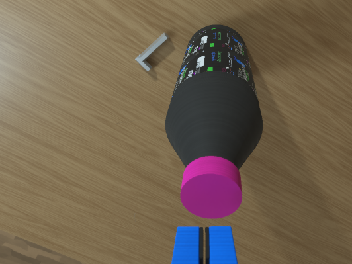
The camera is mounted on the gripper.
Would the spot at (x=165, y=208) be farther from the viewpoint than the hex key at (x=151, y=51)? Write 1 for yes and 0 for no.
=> 1
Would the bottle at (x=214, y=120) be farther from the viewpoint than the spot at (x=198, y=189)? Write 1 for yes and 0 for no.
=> 1
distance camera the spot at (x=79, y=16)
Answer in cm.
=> 31.4
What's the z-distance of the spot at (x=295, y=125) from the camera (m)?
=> 0.350
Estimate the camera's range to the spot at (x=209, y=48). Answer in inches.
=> 9.4
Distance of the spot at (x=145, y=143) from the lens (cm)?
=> 39.0
